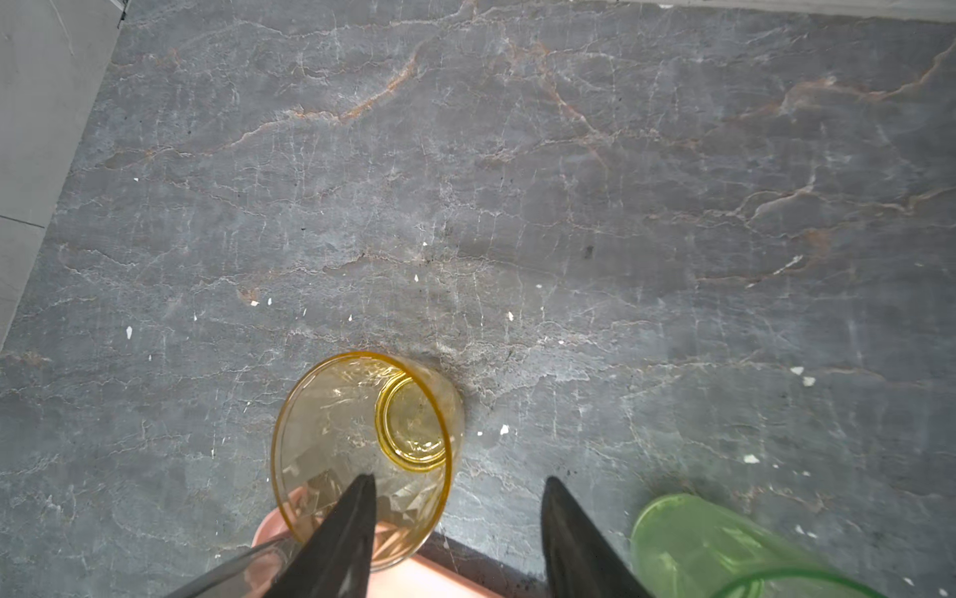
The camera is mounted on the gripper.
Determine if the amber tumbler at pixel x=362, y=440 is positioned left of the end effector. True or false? True
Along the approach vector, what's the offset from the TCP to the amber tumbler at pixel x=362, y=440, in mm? Roughly 107 mm.
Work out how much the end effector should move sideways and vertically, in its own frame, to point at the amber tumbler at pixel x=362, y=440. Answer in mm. Left by 63 mm and down by 100 mm.
